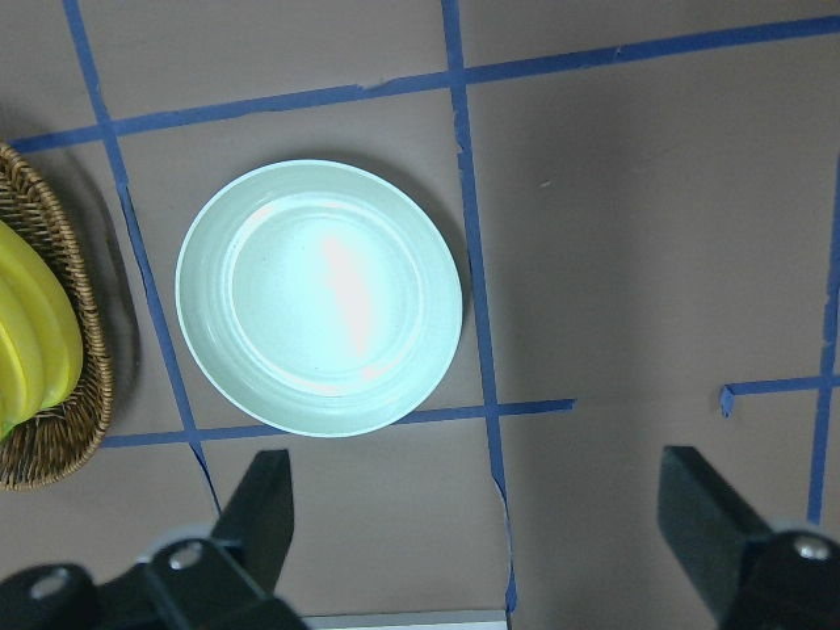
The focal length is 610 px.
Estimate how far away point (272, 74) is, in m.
0.39
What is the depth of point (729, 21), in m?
0.36
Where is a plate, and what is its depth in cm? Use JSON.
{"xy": [319, 299], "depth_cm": 43.3}
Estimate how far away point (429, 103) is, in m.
0.39
